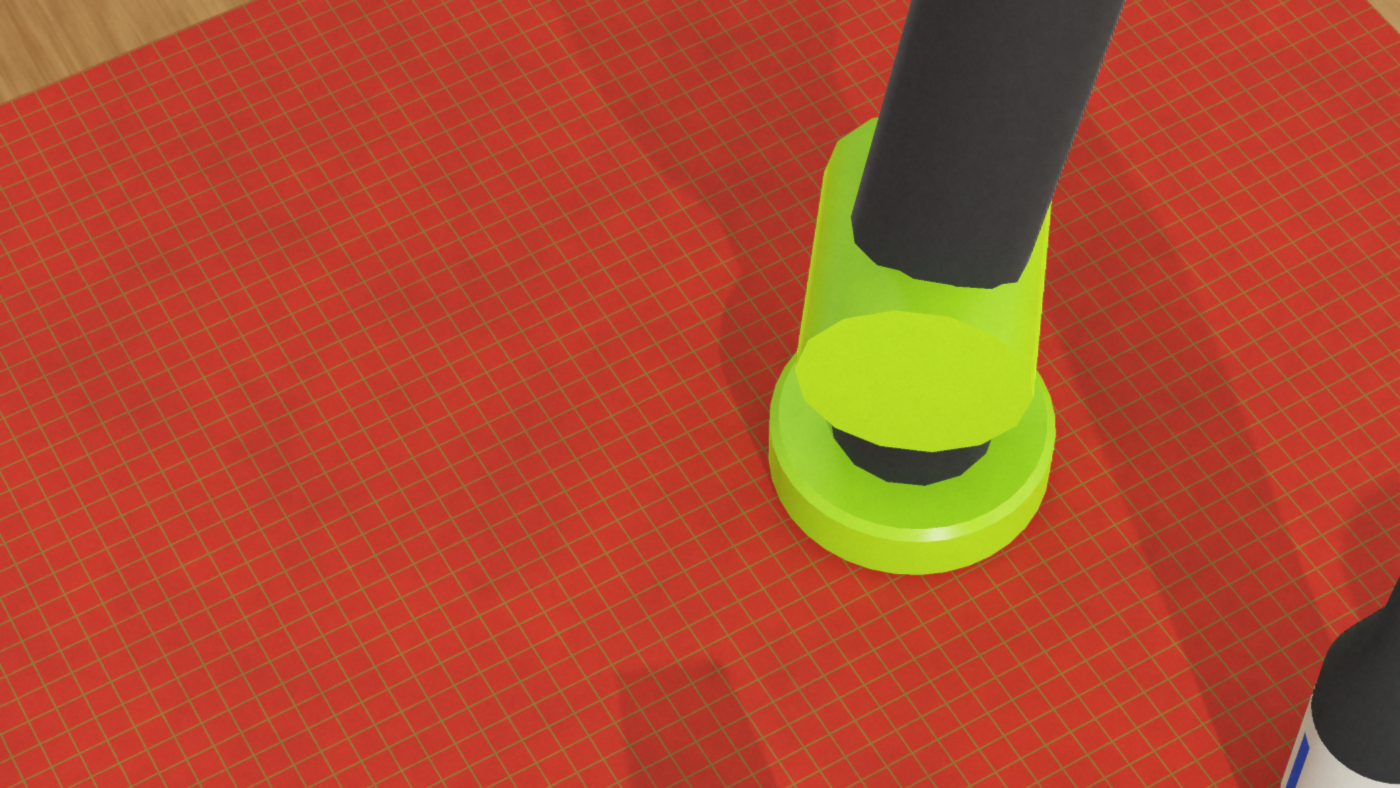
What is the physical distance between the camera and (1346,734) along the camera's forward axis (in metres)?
1.069

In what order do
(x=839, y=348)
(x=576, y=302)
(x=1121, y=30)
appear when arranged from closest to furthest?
(x=839, y=348)
(x=576, y=302)
(x=1121, y=30)

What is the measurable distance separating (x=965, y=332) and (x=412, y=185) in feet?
1.214

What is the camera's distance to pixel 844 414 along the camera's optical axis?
1.189m

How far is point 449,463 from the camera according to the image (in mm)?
1303

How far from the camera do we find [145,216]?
1.387 meters

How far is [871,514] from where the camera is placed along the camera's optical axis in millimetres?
1245

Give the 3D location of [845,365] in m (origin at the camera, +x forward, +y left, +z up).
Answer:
(1.161, -0.059, 0.012)

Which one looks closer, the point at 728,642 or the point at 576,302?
the point at 728,642

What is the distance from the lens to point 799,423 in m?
1.273

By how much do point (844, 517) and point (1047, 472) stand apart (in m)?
0.097

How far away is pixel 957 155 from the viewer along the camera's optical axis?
1070mm

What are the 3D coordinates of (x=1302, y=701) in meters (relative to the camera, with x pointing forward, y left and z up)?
(1.230, -0.259, -0.132)

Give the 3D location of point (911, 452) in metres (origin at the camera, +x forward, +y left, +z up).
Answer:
(1.233, -0.091, -0.025)

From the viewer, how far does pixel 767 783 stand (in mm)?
1209

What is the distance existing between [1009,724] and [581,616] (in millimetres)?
192

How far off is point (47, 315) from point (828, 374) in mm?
407

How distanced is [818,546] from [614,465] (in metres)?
0.102

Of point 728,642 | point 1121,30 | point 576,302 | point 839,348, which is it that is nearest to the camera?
point 839,348

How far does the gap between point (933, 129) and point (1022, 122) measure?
3.6 cm

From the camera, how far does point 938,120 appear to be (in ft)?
3.487

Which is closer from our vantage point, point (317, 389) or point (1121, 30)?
point (317, 389)

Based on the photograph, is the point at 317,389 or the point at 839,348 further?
the point at 317,389
